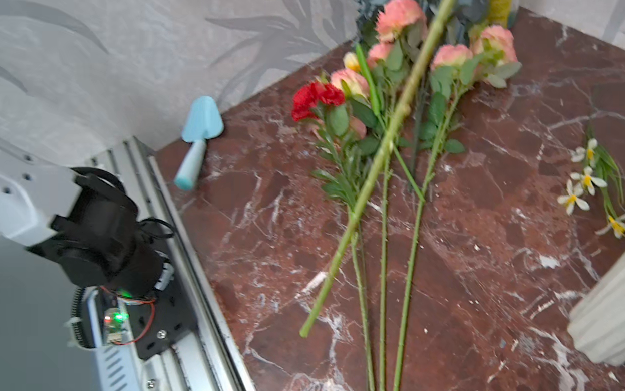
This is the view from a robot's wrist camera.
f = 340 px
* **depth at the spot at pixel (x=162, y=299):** 45.0 cm.
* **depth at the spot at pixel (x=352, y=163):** 45.2 cm.
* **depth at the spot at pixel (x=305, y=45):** 76.1 cm.
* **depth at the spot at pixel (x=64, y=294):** 51.2 cm.
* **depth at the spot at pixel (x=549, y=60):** 52.5 cm.
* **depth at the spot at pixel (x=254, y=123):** 63.4 cm.
